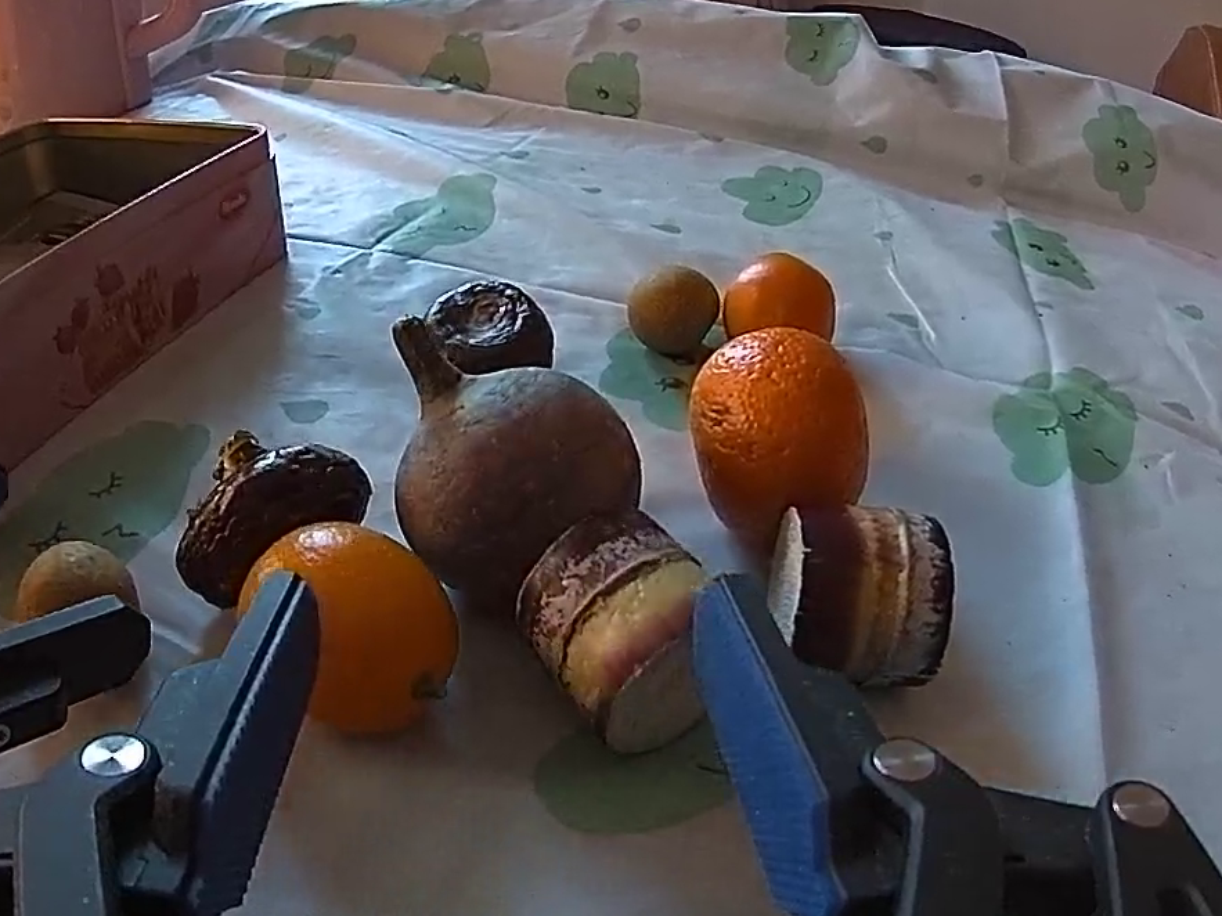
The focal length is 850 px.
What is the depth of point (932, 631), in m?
0.13
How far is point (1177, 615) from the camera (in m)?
0.15
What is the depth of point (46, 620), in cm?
12.8
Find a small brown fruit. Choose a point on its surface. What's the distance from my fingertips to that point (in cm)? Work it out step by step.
Where the fingertips would meet: pixel (507, 604), depth ~ 12.9 cm
Small brown fruit: pixel (671, 306), depth ~ 24.0 cm
Ahead = object depth - fingertip depth = 24.0 - 12.9 = 11.1 cm
Right of the fingertips ~ 4.8 cm
Down from the fingertips ~ -5.5 cm
Straight-line distance = sqrt(ahead**2 + right**2 + down**2) = sqrt(11.1**2 + 4.8**2 + (-5.5)**2) = 13.3 cm
